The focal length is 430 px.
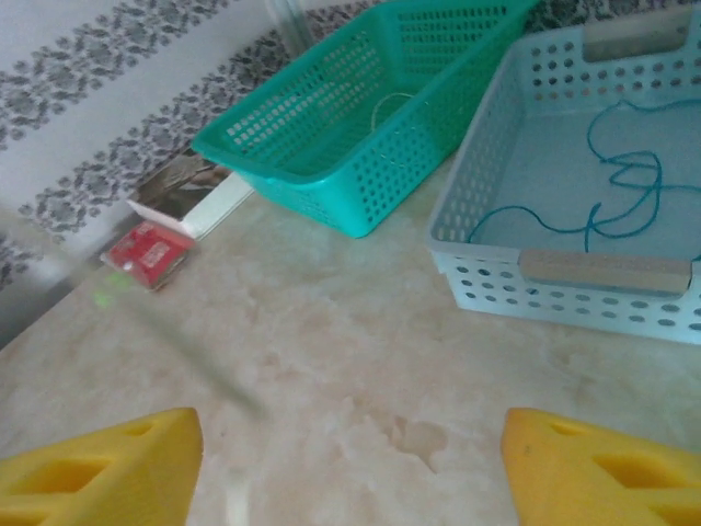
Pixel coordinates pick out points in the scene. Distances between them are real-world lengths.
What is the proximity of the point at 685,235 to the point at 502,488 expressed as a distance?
0.222m

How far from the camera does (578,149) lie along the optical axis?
1.330 ft

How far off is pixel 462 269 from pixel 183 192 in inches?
16.34

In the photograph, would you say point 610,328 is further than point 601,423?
Yes

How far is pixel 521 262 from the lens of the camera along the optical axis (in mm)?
243

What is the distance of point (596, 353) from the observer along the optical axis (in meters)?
0.276

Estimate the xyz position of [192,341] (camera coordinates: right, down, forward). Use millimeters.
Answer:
(-156, 72, 423)

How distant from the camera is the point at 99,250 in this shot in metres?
0.649

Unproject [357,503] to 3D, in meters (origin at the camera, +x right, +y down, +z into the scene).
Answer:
(0.004, 0.147, 0.267)

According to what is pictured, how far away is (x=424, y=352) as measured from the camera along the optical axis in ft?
1.059

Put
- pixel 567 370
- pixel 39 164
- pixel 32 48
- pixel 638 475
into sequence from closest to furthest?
pixel 638 475 → pixel 567 370 → pixel 32 48 → pixel 39 164

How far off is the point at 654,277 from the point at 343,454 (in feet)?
0.699

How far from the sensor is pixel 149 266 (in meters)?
0.529

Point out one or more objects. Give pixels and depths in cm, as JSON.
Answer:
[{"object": "blue basket", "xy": [526, 301], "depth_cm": 29.1}, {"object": "counter", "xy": [329, 329], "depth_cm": 37.1}]

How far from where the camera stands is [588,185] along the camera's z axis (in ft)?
1.215

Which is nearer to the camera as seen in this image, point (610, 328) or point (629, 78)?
point (610, 328)

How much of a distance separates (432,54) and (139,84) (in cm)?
42.0

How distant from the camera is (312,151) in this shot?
58.2 cm
